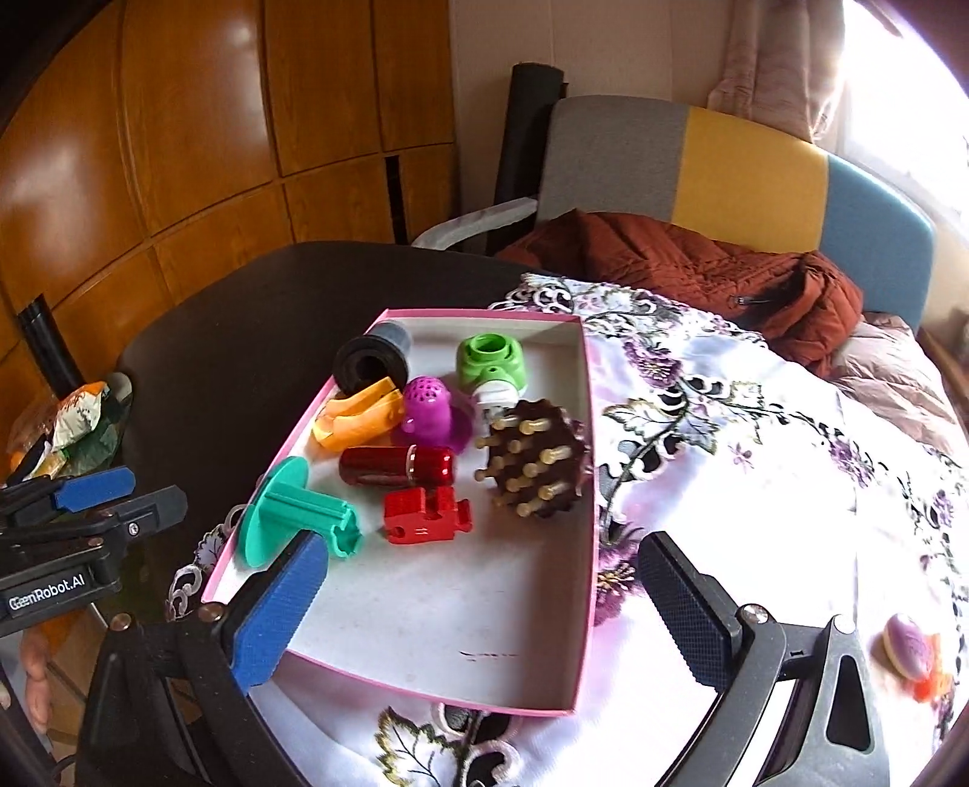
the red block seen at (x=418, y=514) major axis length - 1.8 inches
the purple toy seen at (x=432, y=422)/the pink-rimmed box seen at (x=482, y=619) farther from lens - the purple toy
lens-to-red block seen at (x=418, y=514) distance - 7.0 inches
